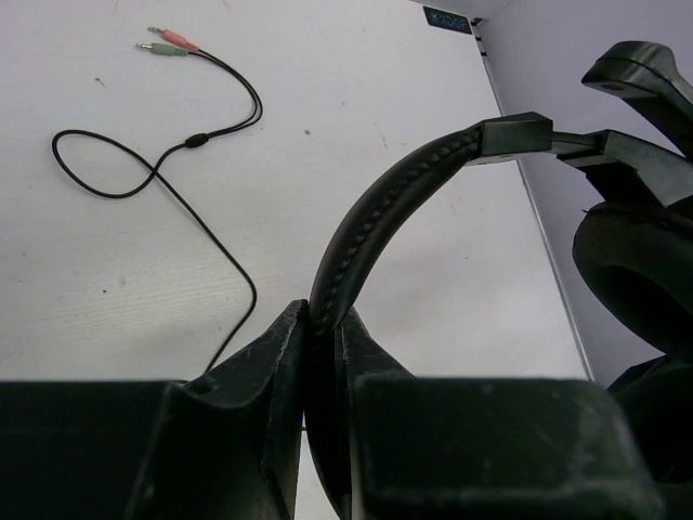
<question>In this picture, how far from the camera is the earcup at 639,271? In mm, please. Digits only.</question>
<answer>141</answer>
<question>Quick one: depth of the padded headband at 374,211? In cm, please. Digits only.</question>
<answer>12.1</answer>
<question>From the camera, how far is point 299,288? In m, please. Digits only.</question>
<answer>0.430</answer>
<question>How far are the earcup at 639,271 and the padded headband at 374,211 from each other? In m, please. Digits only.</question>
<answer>0.095</answer>
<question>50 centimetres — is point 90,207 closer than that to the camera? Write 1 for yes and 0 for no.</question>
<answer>1</answer>
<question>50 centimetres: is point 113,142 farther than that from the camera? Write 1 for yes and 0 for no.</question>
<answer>0</answer>
